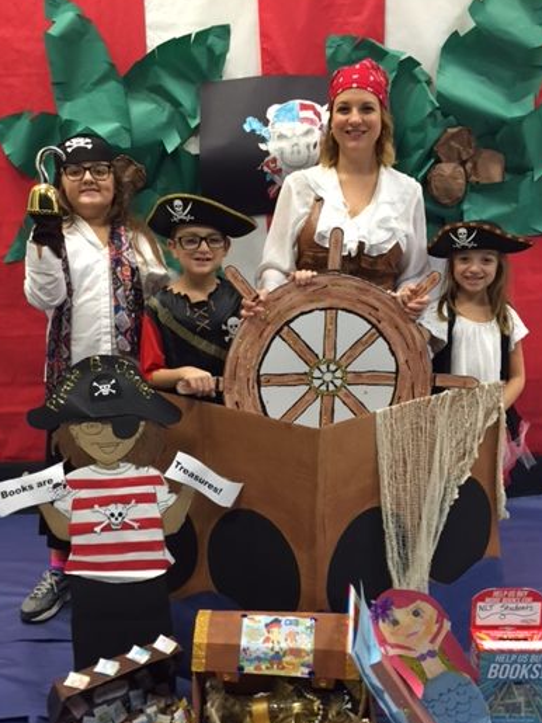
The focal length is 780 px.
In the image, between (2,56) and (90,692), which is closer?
(90,692)

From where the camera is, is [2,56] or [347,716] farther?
[2,56]

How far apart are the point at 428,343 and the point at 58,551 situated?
3.70 feet

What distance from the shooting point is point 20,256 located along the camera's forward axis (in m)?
2.28

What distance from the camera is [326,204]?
1.74 m

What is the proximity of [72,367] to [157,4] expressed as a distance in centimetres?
96

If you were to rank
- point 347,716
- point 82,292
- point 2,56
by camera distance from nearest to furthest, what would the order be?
point 347,716, point 82,292, point 2,56

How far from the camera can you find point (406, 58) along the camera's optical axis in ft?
6.27

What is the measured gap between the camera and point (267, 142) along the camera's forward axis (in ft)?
6.31

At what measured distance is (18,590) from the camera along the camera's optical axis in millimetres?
2186

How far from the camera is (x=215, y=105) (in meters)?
1.87

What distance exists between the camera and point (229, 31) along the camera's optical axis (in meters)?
1.90

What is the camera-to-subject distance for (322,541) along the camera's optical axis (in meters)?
1.60

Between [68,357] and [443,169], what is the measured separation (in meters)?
0.99

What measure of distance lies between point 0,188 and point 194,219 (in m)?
1.00

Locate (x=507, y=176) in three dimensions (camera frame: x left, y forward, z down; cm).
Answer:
(-53, 175, -42)

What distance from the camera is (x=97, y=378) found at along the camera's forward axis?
62.0 inches

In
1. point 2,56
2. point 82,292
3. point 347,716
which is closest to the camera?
point 347,716

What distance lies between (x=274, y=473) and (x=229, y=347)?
1.03 ft

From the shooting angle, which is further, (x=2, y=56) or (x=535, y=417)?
(x=2, y=56)

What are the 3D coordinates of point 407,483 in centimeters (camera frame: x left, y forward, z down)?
(-28, 160, 25)

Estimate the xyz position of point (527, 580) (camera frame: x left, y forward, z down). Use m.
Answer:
(-0.55, 1.67, 0.47)

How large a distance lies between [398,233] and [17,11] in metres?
1.22
